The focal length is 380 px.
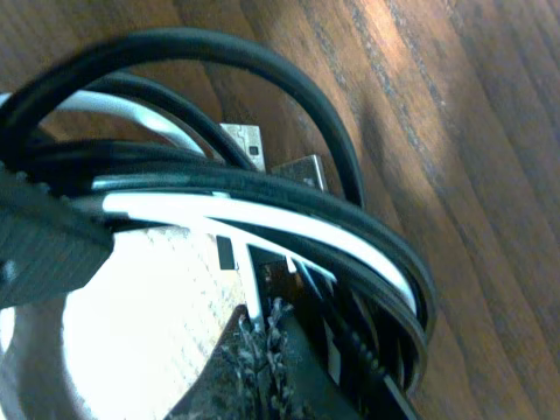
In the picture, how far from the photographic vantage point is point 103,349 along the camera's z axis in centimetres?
9.6

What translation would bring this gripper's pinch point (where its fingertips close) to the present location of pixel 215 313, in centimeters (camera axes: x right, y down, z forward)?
(-1.0, -0.8, 0.2)

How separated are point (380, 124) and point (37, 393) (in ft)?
0.372

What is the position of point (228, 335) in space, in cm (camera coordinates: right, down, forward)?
(-1.2, 2.8, 8.3)

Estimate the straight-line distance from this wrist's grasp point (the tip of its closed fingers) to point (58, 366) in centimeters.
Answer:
5.2

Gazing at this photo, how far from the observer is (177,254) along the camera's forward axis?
95 mm

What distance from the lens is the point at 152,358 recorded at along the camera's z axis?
9.7cm

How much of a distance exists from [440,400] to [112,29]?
0.126 meters

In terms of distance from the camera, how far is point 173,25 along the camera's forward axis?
0.301ft

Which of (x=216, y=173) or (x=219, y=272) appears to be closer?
(x=216, y=173)

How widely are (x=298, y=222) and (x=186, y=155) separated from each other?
2.2cm

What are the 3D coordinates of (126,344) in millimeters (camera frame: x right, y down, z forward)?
(-40, 35, 96)

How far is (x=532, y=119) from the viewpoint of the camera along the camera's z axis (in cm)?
9.7

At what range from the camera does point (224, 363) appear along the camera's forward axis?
7.3cm

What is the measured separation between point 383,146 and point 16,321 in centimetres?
10.5

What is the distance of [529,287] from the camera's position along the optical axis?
0.100 meters

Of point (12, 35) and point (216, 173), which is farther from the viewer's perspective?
point (12, 35)

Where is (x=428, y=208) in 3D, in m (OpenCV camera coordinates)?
(0.037, 0.000, 0.097)

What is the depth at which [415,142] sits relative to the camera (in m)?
0.096

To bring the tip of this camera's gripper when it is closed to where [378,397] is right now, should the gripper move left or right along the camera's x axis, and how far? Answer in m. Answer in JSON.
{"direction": "right", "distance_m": 0.026}

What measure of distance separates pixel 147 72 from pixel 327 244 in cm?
6.3

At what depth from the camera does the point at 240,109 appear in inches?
3.68

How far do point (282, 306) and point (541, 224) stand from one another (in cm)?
6.9

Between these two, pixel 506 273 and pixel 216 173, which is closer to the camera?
pixel 216 173
